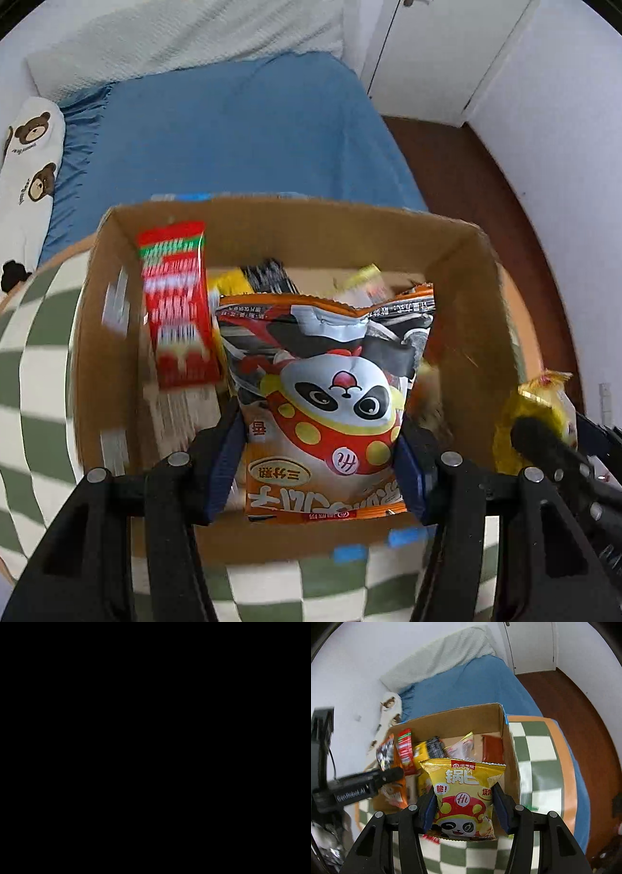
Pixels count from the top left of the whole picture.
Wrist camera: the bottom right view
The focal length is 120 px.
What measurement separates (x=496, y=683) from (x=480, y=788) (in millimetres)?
948

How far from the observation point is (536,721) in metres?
0.329

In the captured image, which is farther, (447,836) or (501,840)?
(501,840)

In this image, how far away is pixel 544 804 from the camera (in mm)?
218

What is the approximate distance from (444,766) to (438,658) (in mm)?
1505

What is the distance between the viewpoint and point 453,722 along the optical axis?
0.293 meters

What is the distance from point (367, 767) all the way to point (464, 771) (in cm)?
64.2

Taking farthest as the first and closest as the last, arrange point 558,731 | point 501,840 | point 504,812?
point 558,731 > point 501,840 > point 504,812

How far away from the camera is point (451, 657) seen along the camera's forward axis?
1.076m

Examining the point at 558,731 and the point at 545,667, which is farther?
the point at 545,667

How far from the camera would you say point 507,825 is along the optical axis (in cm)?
6.5

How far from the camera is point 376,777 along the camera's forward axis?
0.354 ft

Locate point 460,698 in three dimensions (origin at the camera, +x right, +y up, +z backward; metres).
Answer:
(-0.042, 0.438, -0.893)

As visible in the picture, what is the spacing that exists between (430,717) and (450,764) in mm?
210

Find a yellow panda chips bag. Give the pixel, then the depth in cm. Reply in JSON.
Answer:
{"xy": [464, 788], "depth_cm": 9.8}

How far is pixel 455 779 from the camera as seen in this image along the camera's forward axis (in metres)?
0.100

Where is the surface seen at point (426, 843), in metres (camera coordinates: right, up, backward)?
(-0.118, -0.273, -0.269)

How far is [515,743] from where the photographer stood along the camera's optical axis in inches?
11.82
